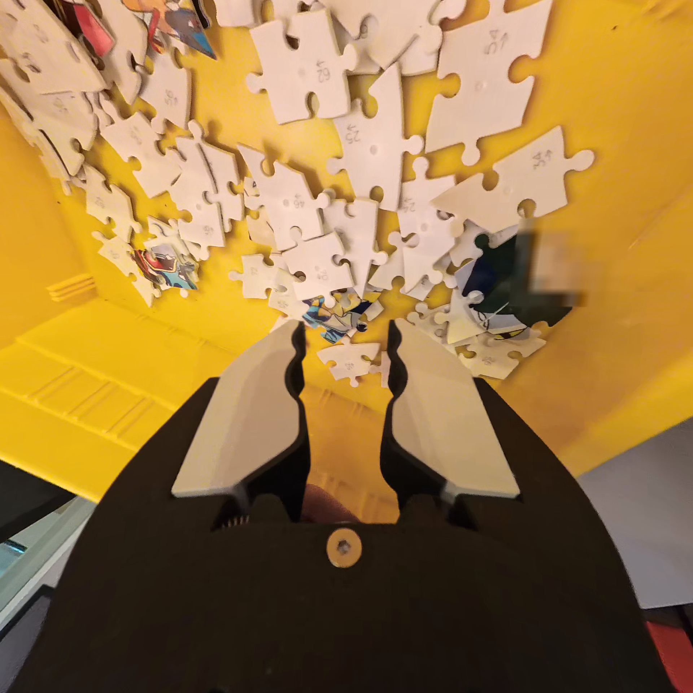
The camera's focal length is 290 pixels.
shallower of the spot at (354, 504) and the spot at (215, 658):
The spot at (215, 658)
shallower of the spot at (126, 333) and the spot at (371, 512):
The spot at (371, 512)
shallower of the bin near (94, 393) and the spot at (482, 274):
The spot at (482, 274)
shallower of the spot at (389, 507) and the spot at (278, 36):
The spot at (278, 36)
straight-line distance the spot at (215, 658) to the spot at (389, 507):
136 mm
